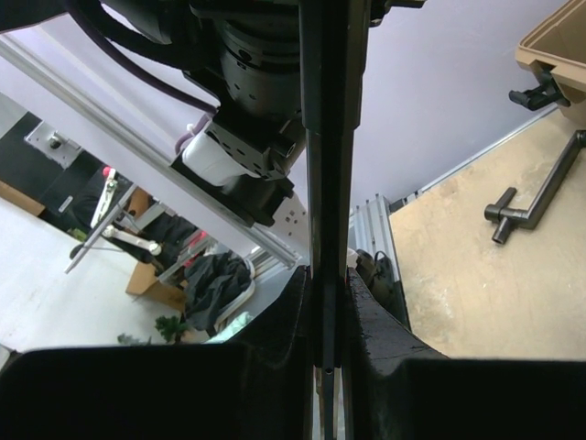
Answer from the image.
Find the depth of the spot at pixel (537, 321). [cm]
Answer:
That's 51.2 cm.
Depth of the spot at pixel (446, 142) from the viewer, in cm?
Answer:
Around 83.7 cm.
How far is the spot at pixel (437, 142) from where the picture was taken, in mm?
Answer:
About 839 mm.
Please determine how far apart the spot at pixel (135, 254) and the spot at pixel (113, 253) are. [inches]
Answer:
Roughly 56.0 in in a straight line.
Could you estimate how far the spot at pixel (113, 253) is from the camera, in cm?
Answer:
Approximately 310.3 cm.
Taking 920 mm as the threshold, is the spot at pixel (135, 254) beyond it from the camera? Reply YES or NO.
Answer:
YES
